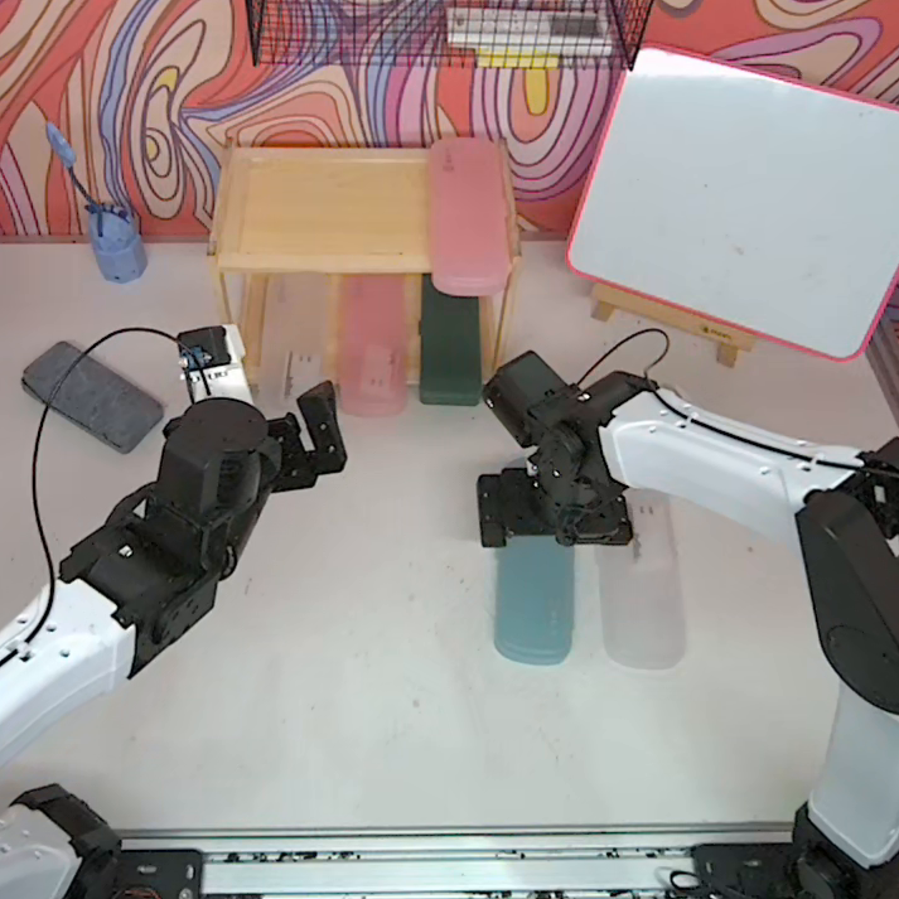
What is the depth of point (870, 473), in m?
0.532
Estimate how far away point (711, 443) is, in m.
0.602
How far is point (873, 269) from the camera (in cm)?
99.1
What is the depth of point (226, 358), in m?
0.701
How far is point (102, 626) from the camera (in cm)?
54.1
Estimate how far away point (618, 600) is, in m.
0.915
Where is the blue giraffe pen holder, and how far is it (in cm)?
(120, 251), 114.7 cm
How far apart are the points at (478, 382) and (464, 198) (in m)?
0.211
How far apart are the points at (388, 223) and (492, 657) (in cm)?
44.2
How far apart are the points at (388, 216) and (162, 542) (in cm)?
45.8
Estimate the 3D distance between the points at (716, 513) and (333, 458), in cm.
28.8
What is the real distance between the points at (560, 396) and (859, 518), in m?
0.291
